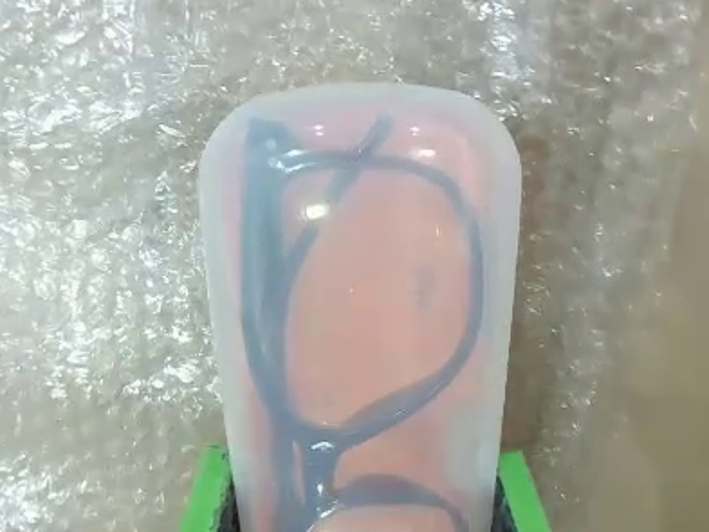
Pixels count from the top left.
Query: What depth would a depth sensor at the camera report for point (625, 17)?
Result: About 15.4cm
Query: Please report the distance between the lens and point (69, 154).
Result: About 18.3cm
Query: So is point (271, 442) further from the camera than 5cm, would you say? Write 1 for yes and 0 for no.
Result: 1
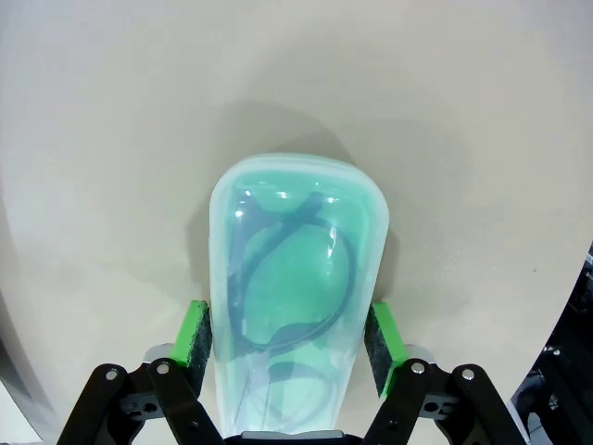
Query: What depth would a depth sensor at the camera report for point (566, 377)?
Result: About 85.5cm
Query: Please report the distance between the lens and point (12, 169).
Result: About 12.9cm
Query: So is point (430, 170) further from the camera than 20cm, would you say? Write 1 for yes and 0 for no.
Result: 0
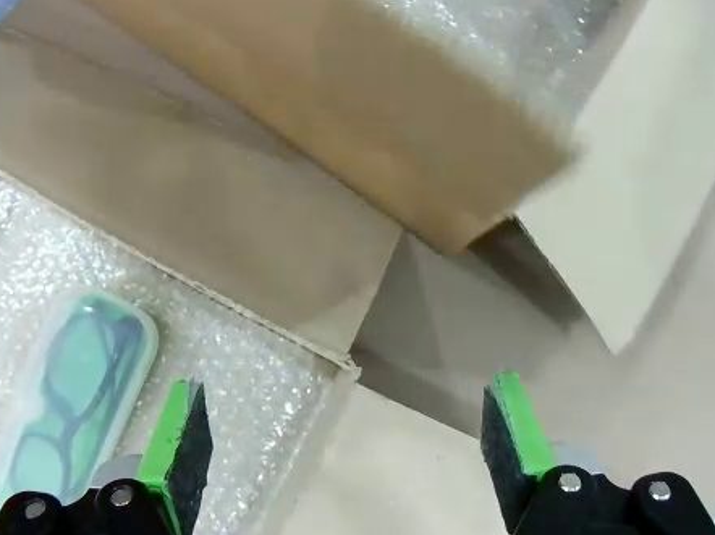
Query: What depth would a depth sensor at the camera report for point (513, 28)?
Result: About 32.2cm
Query: Please report the distance between the lens and point (110, 25).
Result: About 33.2cm
Query: So is point (232, 133) further from the camera than 10cm, would you say? Write 1 for yes and 0 for no.
Result: 1
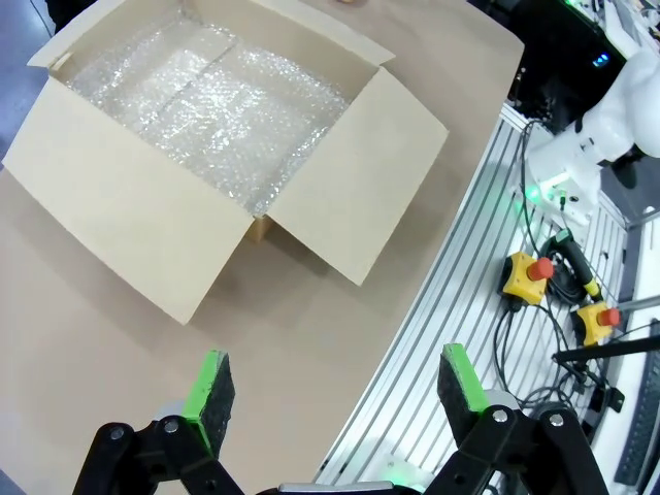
Query: What depth would a depth sensor at the camera report for the cardboard box near (206, 133)?
Result: About 46.3cm
Query: Please report the distance between the lens and point (468, 139).
Result: About 55.9cm
Query: So is point (292, 147) further from the camera than 30cm, would you say? Write 1 for yes and 0 for no.
Result: 1
